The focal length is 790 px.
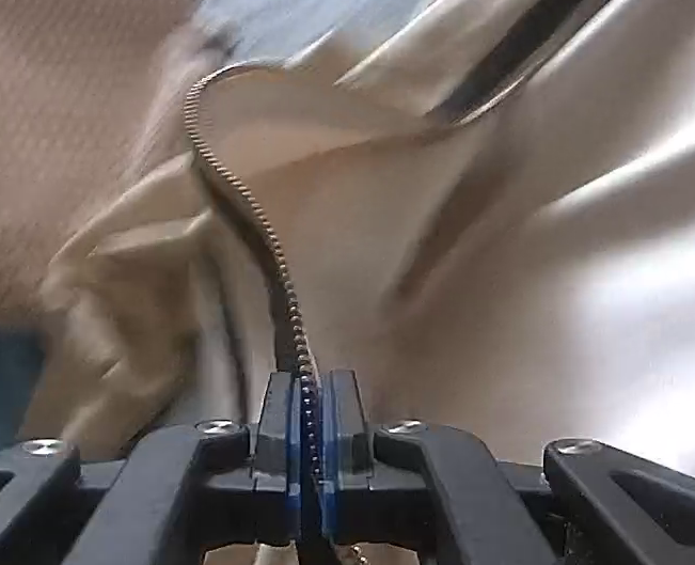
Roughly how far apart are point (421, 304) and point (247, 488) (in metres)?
0.198

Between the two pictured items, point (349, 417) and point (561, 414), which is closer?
point (349, 417)

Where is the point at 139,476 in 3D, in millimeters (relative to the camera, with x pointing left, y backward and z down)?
(23, -87, 22)

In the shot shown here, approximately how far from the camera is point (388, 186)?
268 millimetres

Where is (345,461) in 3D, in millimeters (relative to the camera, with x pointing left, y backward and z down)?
(0, -103, 24)

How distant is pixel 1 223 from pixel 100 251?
6.9 cm

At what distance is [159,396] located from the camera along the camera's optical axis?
1.286ft

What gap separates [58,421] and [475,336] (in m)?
0.275

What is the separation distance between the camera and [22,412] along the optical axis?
46.7 cm

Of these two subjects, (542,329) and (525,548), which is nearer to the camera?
(525,548)

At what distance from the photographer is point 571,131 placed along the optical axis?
0.879 feet

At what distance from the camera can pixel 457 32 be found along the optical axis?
0.302 metres

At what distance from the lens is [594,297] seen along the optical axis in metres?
0.245

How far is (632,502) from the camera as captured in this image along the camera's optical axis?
81mm

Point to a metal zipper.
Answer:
(261, 236)

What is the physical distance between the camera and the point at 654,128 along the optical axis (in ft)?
0.855

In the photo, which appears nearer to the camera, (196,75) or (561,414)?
(561,414)
